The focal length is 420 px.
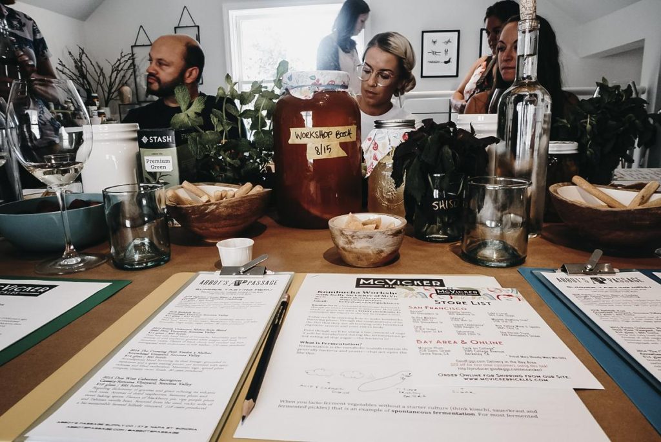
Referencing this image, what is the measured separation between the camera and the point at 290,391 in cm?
36

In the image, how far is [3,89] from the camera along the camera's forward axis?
1.16 m

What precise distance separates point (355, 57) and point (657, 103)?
251cm

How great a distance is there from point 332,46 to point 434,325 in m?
3.22

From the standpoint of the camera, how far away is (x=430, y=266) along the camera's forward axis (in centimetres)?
67

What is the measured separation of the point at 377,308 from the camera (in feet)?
1.70

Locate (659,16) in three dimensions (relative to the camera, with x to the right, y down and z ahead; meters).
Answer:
(2.49, -1.55, 3.20)

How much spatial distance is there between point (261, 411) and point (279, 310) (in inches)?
6.9

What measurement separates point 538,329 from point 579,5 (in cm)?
439

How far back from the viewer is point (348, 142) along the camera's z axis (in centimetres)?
90

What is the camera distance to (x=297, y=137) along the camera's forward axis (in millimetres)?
880

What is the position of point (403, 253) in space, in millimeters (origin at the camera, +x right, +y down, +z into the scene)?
(129, 57, 741)

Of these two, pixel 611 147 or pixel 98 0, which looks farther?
pixel 98 0

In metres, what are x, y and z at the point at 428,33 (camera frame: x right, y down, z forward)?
(0.96, -1.82, 4.11)

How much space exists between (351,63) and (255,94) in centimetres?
251

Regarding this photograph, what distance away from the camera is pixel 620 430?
0.32 meters

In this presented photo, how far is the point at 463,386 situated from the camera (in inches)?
14.5

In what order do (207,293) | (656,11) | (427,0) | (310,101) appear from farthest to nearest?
(427,0) → (656,11) → (310,101) → (207,293)

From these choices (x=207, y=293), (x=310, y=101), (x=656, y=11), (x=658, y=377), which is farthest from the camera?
(x=656, y=11)

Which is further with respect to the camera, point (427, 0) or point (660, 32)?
point (427, 0)

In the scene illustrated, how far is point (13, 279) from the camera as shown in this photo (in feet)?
2.11

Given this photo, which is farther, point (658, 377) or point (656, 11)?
point (656, 11)

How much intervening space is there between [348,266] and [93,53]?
16.6 feet
